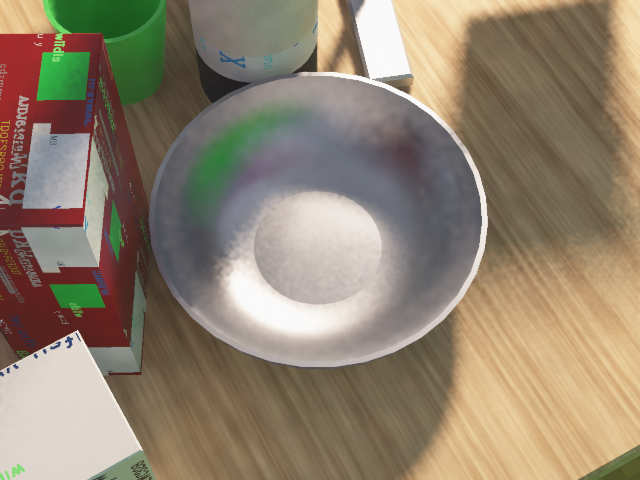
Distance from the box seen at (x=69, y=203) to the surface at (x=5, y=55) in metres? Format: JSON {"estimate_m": 0.084}
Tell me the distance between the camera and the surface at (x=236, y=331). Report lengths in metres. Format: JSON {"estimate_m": 0.576}
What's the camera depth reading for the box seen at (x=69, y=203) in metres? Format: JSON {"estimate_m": 0.439}
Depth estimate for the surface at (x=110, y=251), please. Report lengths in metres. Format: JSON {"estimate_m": 0.497}
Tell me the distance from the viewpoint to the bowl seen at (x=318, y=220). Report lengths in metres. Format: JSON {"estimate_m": 0.630}
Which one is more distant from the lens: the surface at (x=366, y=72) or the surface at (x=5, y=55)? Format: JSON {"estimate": "surface at (x=366, y=72)"}
